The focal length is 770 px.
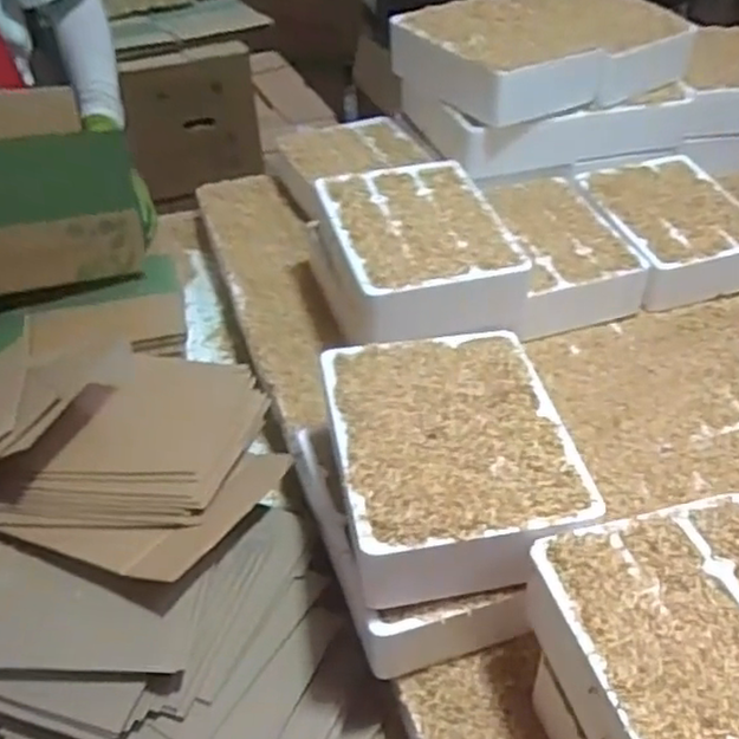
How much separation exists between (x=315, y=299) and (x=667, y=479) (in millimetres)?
519

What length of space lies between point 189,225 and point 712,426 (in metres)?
0.88

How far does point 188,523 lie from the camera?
0.69m

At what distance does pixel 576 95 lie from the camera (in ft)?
3.74

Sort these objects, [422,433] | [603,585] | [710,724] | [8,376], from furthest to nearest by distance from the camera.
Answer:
[8,376]
[422,433]
[603,585]
[710,724]

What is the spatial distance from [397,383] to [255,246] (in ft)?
1.81

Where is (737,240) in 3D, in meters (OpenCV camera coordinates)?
(0.495, -0.173, 1.019)

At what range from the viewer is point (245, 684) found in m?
0.64

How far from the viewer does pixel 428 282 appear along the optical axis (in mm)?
827

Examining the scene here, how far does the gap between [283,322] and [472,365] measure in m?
0.39

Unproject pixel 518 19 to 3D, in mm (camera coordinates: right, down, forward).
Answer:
(225, -514, 1198)

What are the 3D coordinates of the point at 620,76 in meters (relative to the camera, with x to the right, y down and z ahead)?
(0.370, -0.427, 1.159)

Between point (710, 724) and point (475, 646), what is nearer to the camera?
point (710, 724)

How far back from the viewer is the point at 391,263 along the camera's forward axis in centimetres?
84.8

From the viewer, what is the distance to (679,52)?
4.012ft

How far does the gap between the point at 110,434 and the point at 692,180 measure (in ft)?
2.87

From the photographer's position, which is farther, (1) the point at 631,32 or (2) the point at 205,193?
(2) the point at 205,193

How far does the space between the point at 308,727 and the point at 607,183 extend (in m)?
0.86

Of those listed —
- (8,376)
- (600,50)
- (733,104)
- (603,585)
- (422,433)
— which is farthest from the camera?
(733,104)

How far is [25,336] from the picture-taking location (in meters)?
1.04

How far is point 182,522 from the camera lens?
0.69 metres

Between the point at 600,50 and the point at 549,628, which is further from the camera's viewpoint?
the point at 600,50

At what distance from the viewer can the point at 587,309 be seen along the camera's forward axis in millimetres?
974
